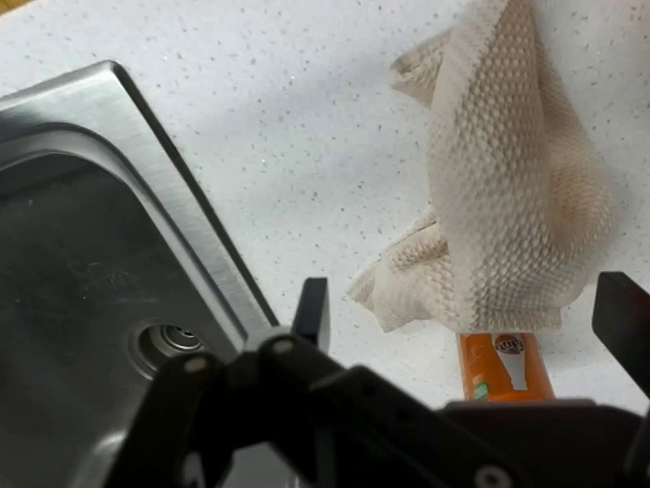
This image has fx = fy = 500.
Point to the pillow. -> No pillow visible.
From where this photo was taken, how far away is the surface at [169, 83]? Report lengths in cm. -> 31.5 cm.
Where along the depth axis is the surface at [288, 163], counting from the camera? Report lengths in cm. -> 33.1 cm.
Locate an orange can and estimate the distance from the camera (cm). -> [508, 366], 32.8 cm
